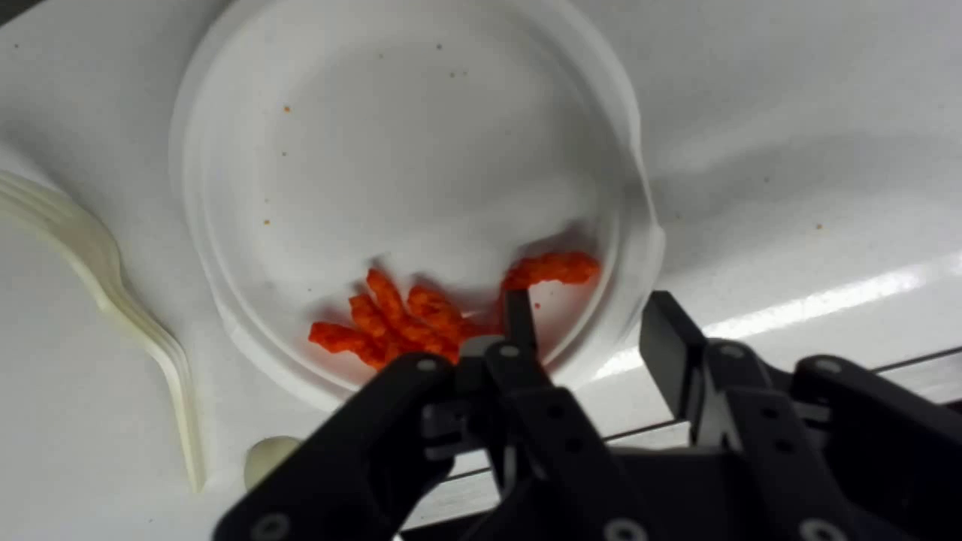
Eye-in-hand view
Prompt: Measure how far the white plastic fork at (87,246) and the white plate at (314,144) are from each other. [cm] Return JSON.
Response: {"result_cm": 8.7}

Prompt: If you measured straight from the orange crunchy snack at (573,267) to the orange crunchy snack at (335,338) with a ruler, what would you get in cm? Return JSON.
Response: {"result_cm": 8.4}

